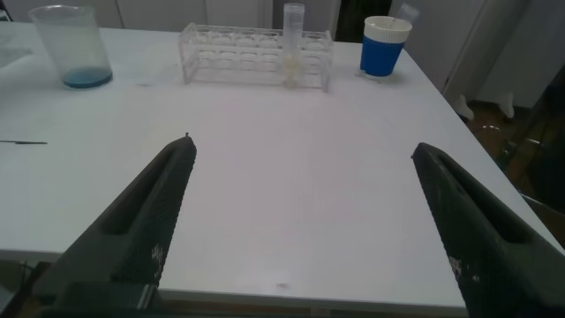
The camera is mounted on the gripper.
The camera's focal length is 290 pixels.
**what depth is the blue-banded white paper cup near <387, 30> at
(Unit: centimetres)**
About 45.3 centimetres.

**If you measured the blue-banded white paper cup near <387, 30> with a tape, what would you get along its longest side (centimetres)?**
About 10.0 centimetres.

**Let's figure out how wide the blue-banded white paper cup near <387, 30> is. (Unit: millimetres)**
About 64 millimetres.

